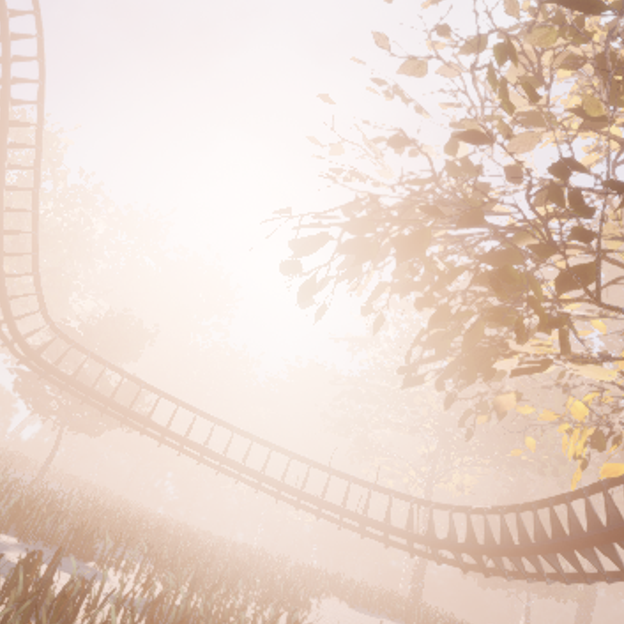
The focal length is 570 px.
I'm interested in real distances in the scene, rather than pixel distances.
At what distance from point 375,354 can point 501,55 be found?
39.5 m

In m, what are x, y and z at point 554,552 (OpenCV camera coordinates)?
(6.57, 6.55, 16.27)

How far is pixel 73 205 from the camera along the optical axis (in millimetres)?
43473

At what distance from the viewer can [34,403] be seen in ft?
112

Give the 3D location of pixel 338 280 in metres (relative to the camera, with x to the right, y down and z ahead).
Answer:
(0.51, -0.70, 11.97)

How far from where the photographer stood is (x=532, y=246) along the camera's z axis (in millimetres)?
6898

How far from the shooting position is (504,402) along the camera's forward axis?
10.7 metres

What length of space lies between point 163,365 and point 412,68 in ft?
197

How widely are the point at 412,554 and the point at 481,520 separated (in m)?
30.3

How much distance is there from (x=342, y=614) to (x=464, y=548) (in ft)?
40.4

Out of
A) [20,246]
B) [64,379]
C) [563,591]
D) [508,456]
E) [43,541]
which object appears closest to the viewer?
[43,541]

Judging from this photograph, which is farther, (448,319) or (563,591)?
(563,591)

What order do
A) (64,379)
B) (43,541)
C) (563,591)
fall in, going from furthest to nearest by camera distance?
(563,591), (64,379), (43,541)

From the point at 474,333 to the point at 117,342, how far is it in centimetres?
3016

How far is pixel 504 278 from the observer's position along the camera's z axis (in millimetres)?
7025

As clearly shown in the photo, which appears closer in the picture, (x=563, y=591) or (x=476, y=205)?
(x=476, y=205)

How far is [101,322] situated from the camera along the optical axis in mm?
34813

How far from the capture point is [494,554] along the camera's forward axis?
19.0m

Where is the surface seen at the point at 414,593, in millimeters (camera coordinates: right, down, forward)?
(6623, 18529, 38748)

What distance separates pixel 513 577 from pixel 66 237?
38160 millimetres

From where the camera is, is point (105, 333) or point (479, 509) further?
point (105, 333)

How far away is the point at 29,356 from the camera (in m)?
22.2

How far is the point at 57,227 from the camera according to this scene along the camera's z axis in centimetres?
4097
